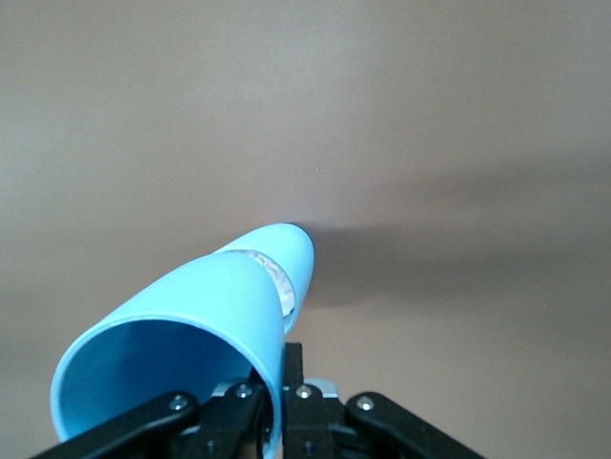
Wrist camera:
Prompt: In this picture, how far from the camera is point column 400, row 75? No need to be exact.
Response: 29 cm

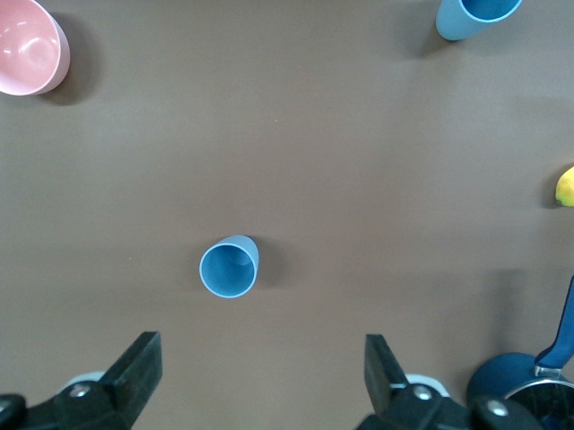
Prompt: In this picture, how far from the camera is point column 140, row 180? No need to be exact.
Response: 56 cm

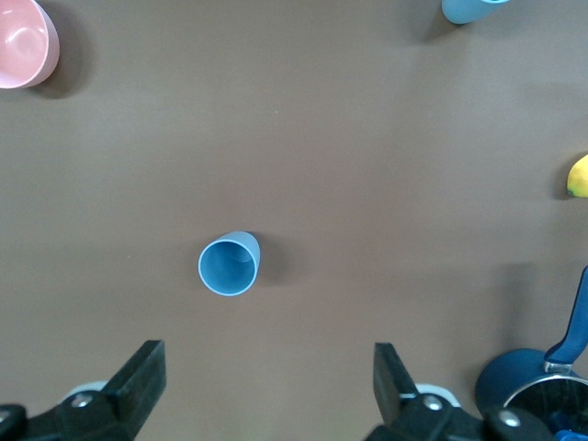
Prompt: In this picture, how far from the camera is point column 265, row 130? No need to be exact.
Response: 53 cm

